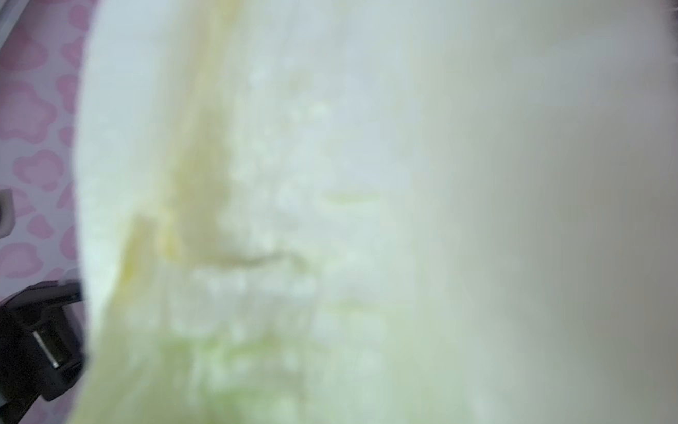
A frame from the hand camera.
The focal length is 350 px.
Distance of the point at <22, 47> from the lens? approx. 0.535 metres
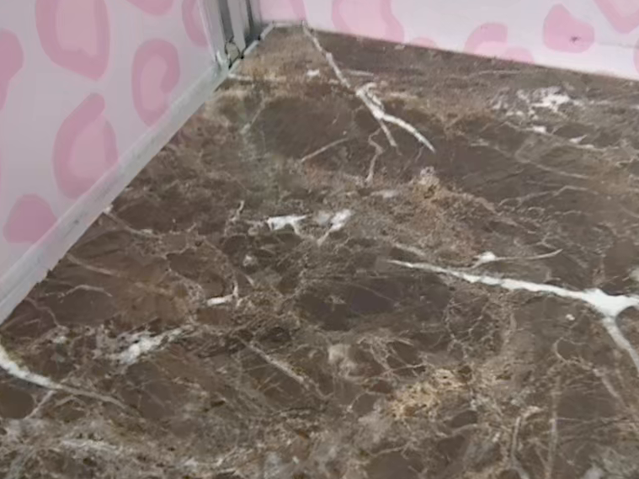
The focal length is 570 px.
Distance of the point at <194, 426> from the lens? approx. 0.220 metres
